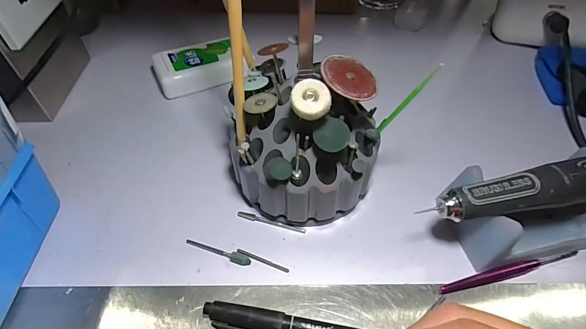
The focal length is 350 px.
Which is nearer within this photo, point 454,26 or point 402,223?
point 402,223

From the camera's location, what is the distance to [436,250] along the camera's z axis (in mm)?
238

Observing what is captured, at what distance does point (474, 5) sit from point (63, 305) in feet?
1.885

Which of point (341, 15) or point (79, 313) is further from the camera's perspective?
point (341, 15)

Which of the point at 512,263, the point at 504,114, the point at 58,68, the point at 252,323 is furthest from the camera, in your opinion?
the point at 504,114

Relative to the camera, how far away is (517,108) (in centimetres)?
35.5

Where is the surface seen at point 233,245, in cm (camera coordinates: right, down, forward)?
(-4.0, 5.5, 23.9)

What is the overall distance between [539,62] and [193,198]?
1.208 ft

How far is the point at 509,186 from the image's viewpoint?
0.682 ft

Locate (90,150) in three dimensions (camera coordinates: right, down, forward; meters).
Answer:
(-0.171, -0.011, 0.297)

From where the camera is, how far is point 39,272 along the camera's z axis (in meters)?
0.227

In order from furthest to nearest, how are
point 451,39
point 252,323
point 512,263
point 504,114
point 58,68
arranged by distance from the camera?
point 451,39 > point 504,114 > point 58,68 > point 512,263 > point 252,323

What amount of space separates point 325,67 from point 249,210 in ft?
0.383

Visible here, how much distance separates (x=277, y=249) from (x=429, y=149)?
9.11 inches

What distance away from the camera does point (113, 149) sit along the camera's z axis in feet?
0.989

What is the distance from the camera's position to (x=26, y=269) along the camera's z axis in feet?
0.725

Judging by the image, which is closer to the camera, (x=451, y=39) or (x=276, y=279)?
(x=276, y=279)

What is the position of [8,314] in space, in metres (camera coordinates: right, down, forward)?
(-0.167, 0.088, 0.207)

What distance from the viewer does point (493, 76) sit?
1.259ft

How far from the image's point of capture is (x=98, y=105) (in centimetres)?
33.7

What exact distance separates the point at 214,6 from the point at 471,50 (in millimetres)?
309

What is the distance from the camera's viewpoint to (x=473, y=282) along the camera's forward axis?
0.715 ft

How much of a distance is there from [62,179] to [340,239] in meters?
0.216
